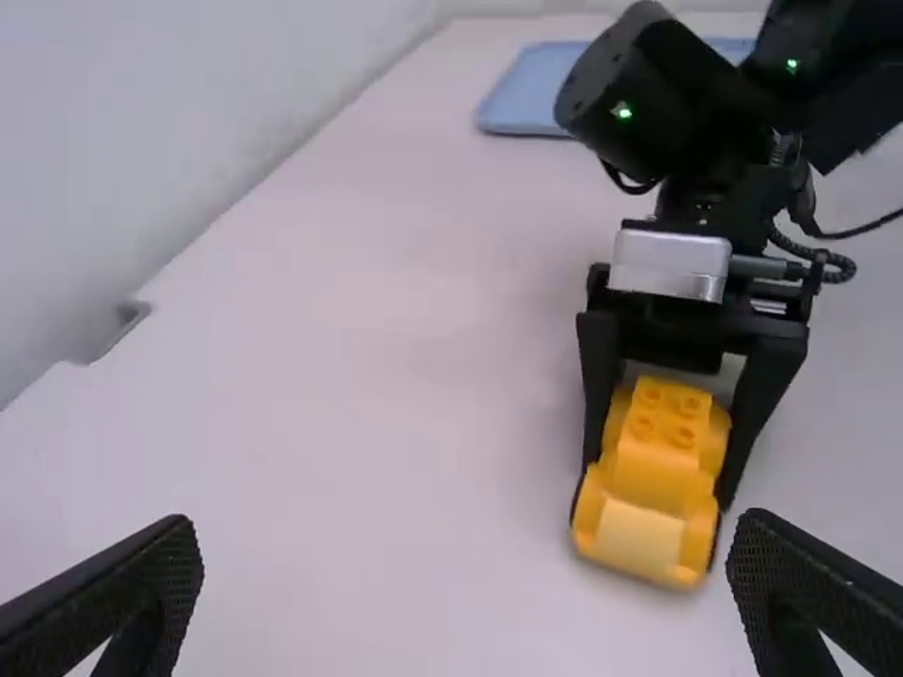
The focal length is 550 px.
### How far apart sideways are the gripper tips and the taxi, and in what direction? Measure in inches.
Right by 3.1 inches.

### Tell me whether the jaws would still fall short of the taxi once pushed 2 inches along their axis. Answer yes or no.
Yes.

